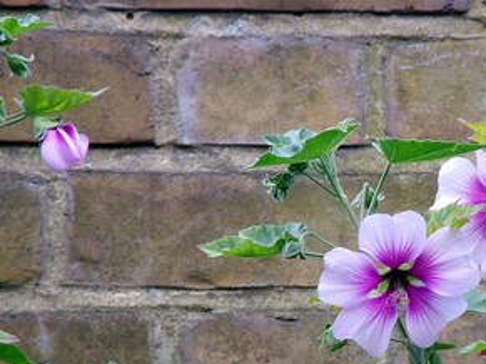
Query: Would you say the weathered brick near (189, 219) or the green leaf near (421, 149) is farther from the camera?
Result: weathered brick
Query: From this photo, how wide is the pink flower near (398, 281)? Use inches.
Result: 2.8
Query: Along whichever side is longest, how long is the weathered brick near (189, 219)? Use inches.
Result: 9.0
Query: The pink veined petal near (446, 264) is how far from the camera? Use inches.
Result: 40.2
Query: what length is the green leaf near (421, 149)
Use inches.
Result: 2.0
Query: need width of the pink veined petal near (446, 264)
Use inches.
Result: 1.3
